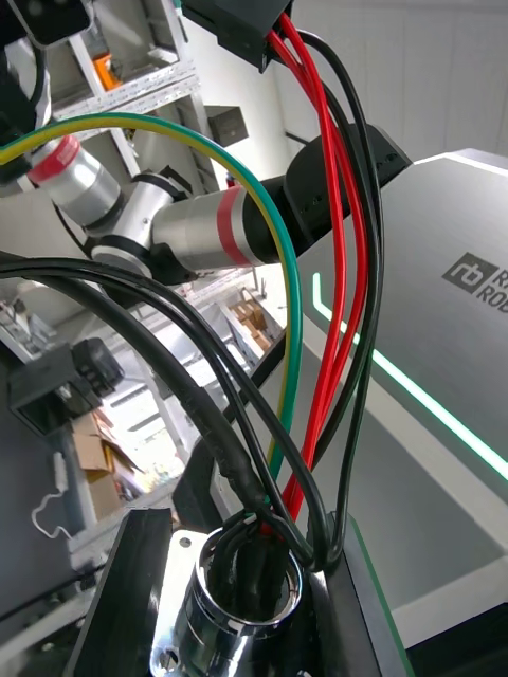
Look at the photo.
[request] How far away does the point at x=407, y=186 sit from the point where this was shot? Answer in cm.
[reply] 23.5 centimeters
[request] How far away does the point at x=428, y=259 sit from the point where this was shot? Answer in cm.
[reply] 20.5 centimeters
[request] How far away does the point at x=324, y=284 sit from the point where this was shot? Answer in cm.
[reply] 23.5 centimeters
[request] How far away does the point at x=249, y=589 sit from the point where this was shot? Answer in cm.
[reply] 8.9 centimeters
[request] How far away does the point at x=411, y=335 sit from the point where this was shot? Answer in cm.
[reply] 19.1 centimeters
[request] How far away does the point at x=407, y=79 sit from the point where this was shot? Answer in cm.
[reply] 273.1 centimeters
